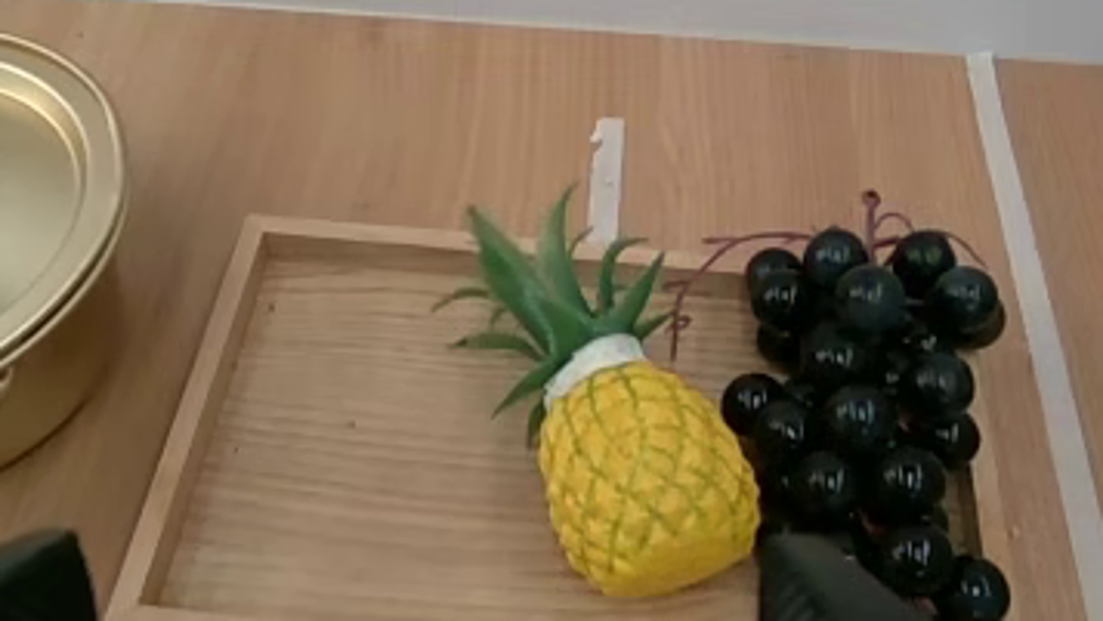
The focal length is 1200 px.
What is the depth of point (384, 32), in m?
0.545
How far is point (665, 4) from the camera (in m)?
0.535
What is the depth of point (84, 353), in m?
0.394
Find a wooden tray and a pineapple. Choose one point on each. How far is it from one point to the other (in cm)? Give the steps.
Wooden tray: pixel (344, 520), depth: about 37.7 cm
Pineapple: pixel (653, 498), depth: about 32.3 cm
Difference in the image plane: about 9.5 cm
Depth difference = 37.7 - 32.3 = 5.4 cm
Total distance = sqrt(difference in the image plane^2 + depth difference^2) = sqrt(9.5^2 + 5.4^2) = 10.9 cm
